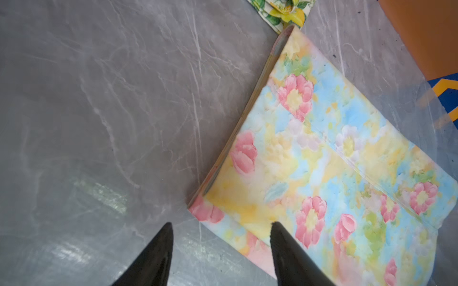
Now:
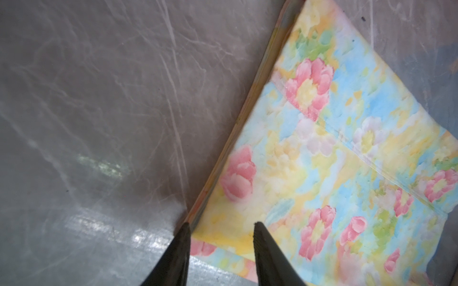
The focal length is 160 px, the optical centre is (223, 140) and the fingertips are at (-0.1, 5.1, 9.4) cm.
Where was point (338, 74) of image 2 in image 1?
[317, 88]
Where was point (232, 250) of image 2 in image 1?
[237, 217]
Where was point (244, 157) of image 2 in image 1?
[248, 140]
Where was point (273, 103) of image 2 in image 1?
[269, 103]
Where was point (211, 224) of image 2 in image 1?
[222, 189]
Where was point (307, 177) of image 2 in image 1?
[298, 166]
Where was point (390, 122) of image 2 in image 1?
[365, 132]
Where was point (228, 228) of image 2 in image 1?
[235, 195]
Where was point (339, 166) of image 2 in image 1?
[325, 162]
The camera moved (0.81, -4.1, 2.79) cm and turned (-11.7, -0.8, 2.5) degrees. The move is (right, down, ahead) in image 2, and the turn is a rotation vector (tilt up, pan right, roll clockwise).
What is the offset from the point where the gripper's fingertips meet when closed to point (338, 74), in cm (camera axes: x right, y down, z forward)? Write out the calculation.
Match in image 1: (317, 88)
Lens distortion: small
Corrected for the turn = (317, 88) rotated by (11.7, 0.8, -2.5) degrees = (326, 43)
Shift in y = 43 - 74 = -31 px
Pixels from centre = 43 - 140 = -97 px
Depth = (focal length * move down - pixels from centre * move ahead) / shift = (160 * (-4.1) - (-97) * 2.79) / (-31) = (-656 - (-270.63)) / (-31) = -385.37 / (-31) = 12.4 cm
Right of the camera: about 8.9 cm
Down from the camera: about -4.8 cm
Offset = (right, down, depth) - fingertips = (8.9, -4.8, 12.4) - (-0.1, 5.1, 9.4) = (9.0, -9.9, 3.0) cm
Would closing now pinch that exact spot? no
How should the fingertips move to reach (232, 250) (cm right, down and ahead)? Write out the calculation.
Match in image 1: (237, 217)
Lens distortion: small
Corrected for the turn = (237, 217) rotated by (11.7, 0.8, -2.5) degrees = (241, 179)
Shift in y = 179 - 250 = -71 px
Pixels from centre = 179 - 140 = 39 px
Depth = (focal length * move down - pixels from centre * move ahead) / shift = (160 * (-4.1) - 39 * 2.79) / (-71) = (-656 - 108.81) / (-71) = -764.81 / (-71) = 10.8 cm
Right of the camera: about 0.6 cm
Down from the camera: about 6.9 cm
Offset = (right, down, depth) - fingertips = (0.6, 6.9, 10.8) - (-0.1, 5.1, 9.4) = (0.7, 1.8, 1.4) cm
Would closing now pinch that exact spot? no
